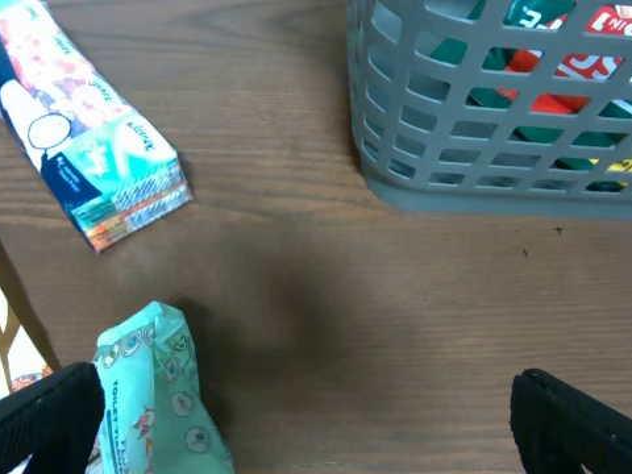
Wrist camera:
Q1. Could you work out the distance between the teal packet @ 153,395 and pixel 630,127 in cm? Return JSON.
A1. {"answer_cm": 27.6}

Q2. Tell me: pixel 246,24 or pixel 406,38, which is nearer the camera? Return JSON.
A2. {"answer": "pixel 406,38"}

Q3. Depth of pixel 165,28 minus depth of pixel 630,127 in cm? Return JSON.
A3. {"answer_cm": 19.8}

